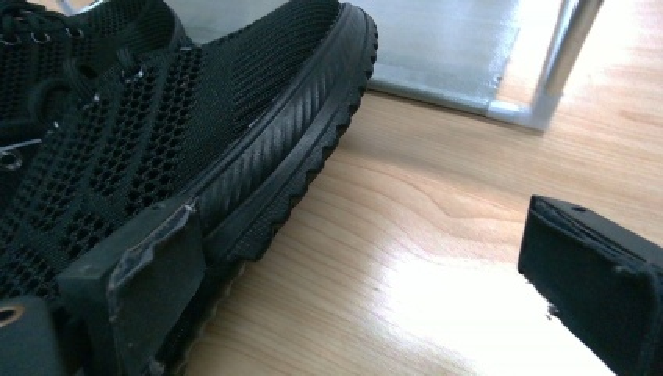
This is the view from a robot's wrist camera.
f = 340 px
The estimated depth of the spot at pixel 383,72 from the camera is 25.2 cm.
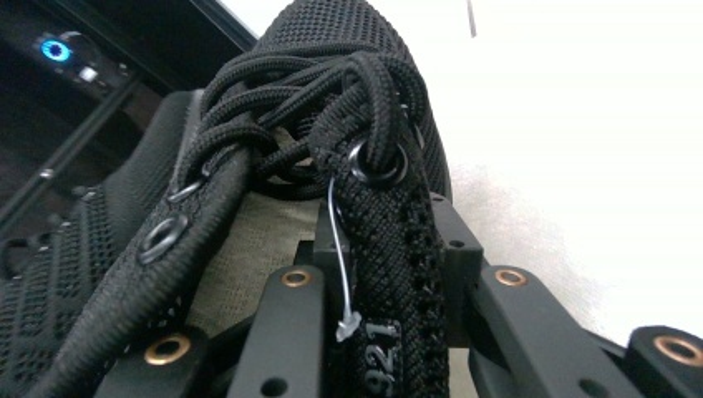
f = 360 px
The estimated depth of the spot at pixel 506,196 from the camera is 39.0 cm.
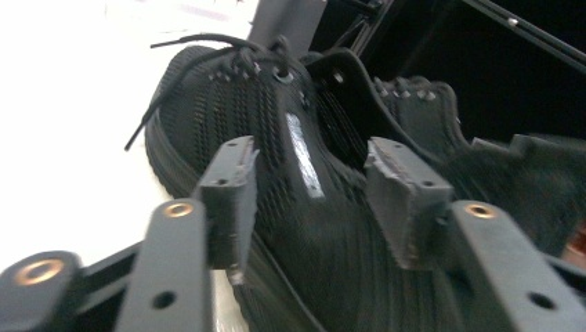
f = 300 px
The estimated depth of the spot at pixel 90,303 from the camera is 6.1 cm.
